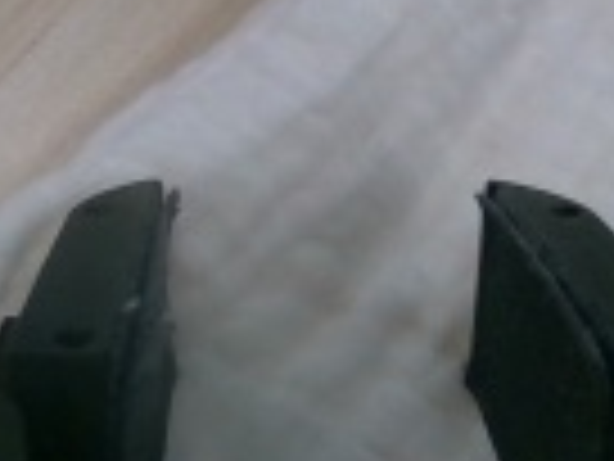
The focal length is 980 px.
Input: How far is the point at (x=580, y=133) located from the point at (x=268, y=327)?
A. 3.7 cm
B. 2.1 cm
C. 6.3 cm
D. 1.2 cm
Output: C. 6.3 cm
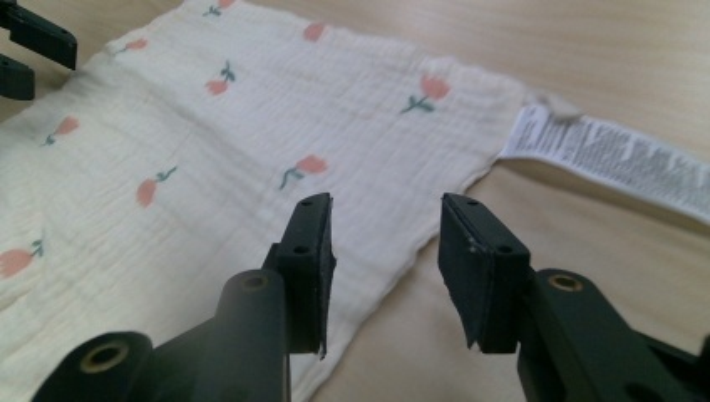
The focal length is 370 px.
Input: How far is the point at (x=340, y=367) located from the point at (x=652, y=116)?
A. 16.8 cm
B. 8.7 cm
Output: A. 16.8 cm
